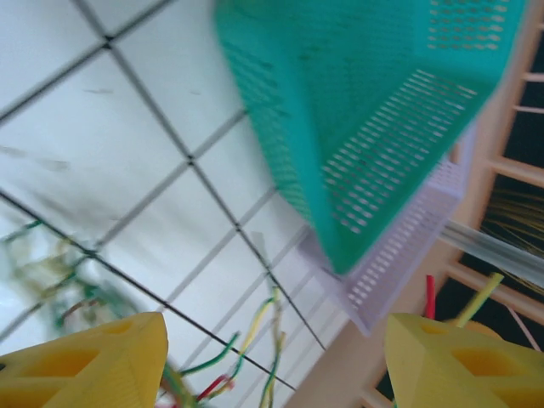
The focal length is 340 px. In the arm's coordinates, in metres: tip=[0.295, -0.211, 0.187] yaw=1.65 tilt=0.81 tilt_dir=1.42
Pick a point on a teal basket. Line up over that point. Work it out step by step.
Teal basket: at (361, 89)
Going straight down, the gripper lands at: (57, 141)
Error right in the picture ≈ 0.314 m
Error up in the picture ≈ -0.036 m (measured in the arm's xy plane; from this camera angle, the point appears above the landing spot)
Picture right, in the arm's axes = (cos(yaw), sin(yaw)) = (cos(1.65), sin(1.65)) = (-0.079, 0.997)
Picture up, in the arm's axes = (-sin(yaw), cos(yaw)) = (-0.997, -0.079)
Move = error right × picture right + error up × picture up = 0.314 × (-0.079, 0.997) + (-0.036) × (-0.997, -0.079) = (0.011, 0.316) m
Goal = tip + move = (0.295, -0.211) + (0.011, 0.316) = (0.306, 0.105) m
Distance to move = √(0.011² + 0.316²) = 0.316 m
Already lined up (within 0.02 m)? 0.316 ≥ 0.02, so no
